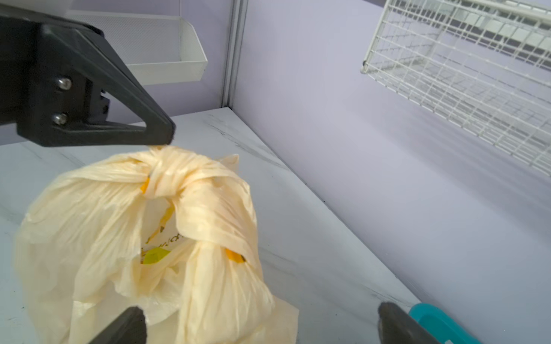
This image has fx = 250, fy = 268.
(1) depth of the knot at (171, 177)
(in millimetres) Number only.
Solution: 136
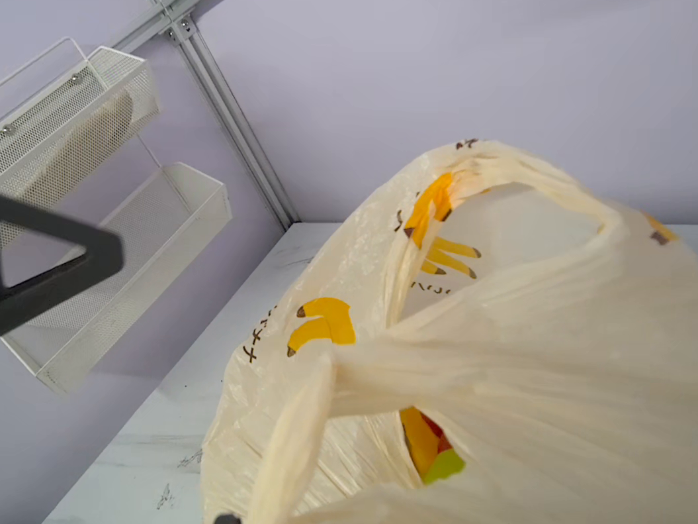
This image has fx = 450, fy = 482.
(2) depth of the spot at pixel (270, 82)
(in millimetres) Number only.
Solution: 665
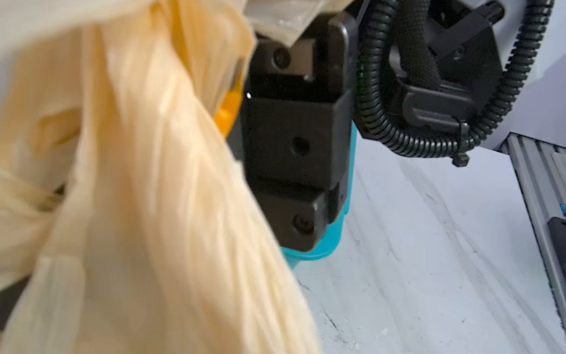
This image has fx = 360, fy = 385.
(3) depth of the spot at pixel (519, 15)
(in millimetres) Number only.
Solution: 181
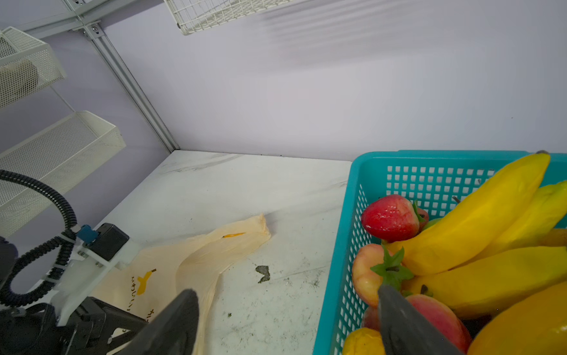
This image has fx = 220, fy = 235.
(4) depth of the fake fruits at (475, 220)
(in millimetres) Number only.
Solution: 191
